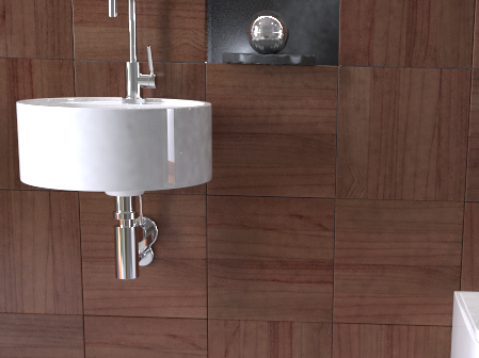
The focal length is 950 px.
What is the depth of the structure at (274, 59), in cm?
224.8
